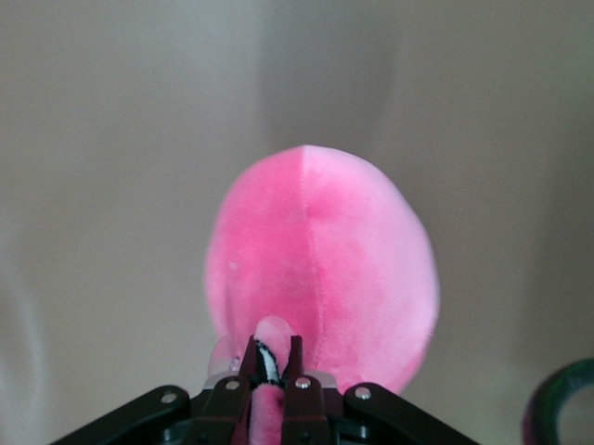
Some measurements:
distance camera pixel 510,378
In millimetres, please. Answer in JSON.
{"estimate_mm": 627}
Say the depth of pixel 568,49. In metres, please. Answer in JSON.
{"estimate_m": 0.482}
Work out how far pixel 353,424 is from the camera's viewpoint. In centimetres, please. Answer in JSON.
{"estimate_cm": 10.6}
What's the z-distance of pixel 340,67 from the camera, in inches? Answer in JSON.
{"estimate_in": 18.0}
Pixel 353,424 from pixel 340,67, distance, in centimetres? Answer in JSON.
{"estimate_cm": 43.9}
